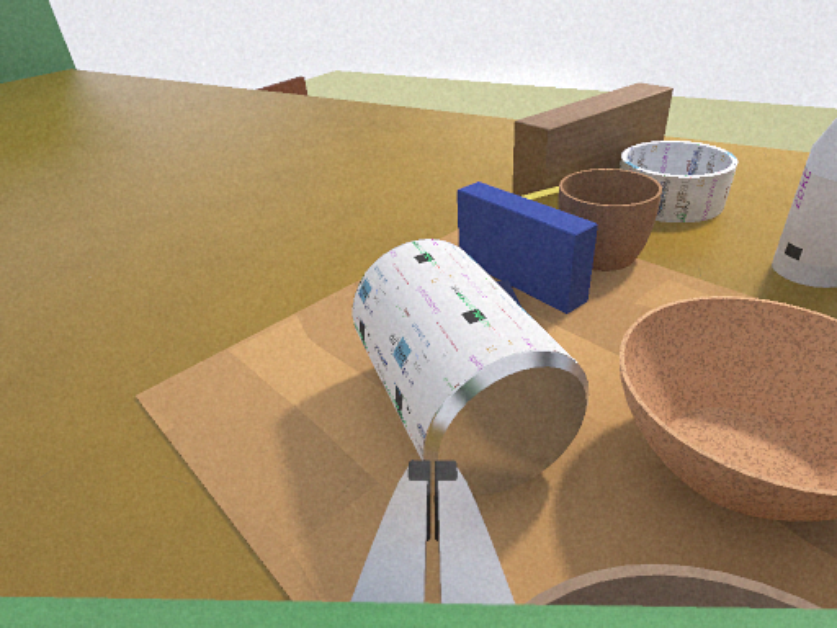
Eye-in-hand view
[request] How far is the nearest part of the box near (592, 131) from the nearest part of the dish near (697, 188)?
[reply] 7 millimeters
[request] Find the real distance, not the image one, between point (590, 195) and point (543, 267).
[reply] 102 millimeters
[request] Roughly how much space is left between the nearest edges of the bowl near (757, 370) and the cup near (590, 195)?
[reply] 100 millimeters
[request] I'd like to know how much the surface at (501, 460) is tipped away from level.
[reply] 90 degrees
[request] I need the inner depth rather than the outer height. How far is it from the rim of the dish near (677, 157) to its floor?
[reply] 34 millimeters
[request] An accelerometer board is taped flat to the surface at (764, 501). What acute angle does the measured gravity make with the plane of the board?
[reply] 21 degrees
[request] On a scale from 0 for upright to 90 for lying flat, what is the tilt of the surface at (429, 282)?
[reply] 79 degrees
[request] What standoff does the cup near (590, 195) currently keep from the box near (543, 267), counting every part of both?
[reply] 24 millimeters
